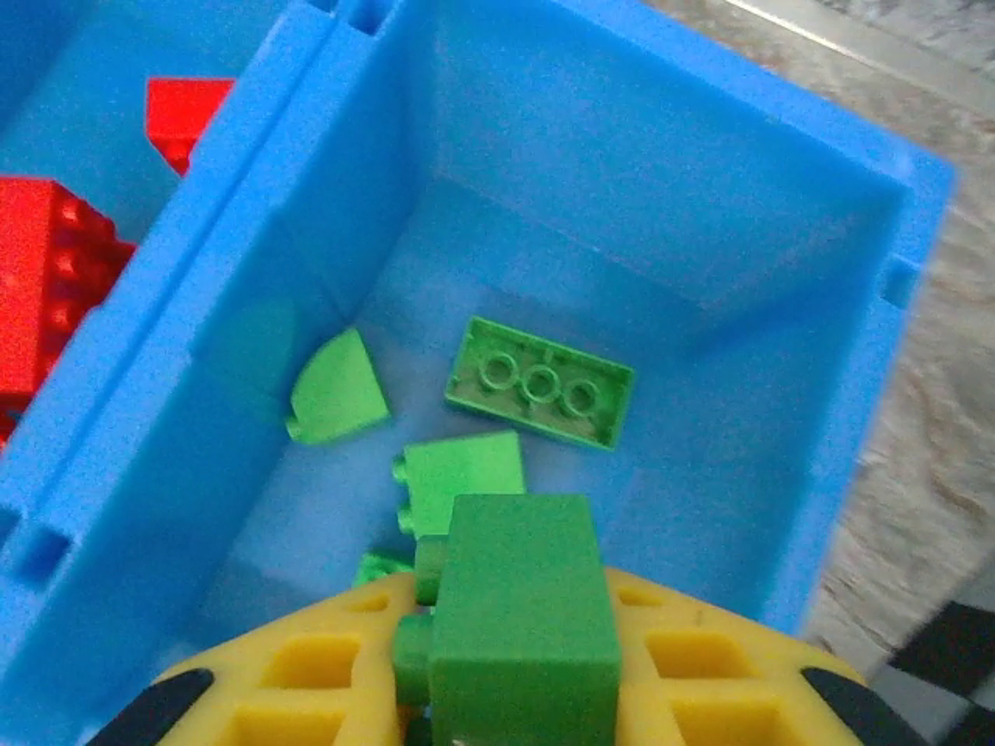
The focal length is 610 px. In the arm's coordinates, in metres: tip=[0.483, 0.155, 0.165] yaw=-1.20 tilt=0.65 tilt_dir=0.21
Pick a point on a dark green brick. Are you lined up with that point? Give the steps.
Dark green brick: at (512, 622)
Where the gripper would land if lowered vertically: (506, 603)
Error right in the image ≈ -0.003 m
Error up in the image ≈ 0.002 m
Image right, in the arm's axes = (cos(yaw), sin(yaw)) = (cos(-1.20), sin(-1.20)) = (0.362, -0.932)
Image up, in the arm's axes = (-sin(yaw), cos(yaw)) = (0.932, 0.362)
Move = error right * image right + error up * image up = -0.003 * (0.362, -0.932) + 0.002 * (0.932, 0.362) = (0.001, 0.004) m
Target = tip + move = (0.483, 0.155) + (0.001, 0.004) = (0.484, 0.159) m
Distance to move = sqrt(0.001^2 + 0.004^2) = 0.004 m
Lined up (within 0.02 m)? 0.004 < 0.02, so yes
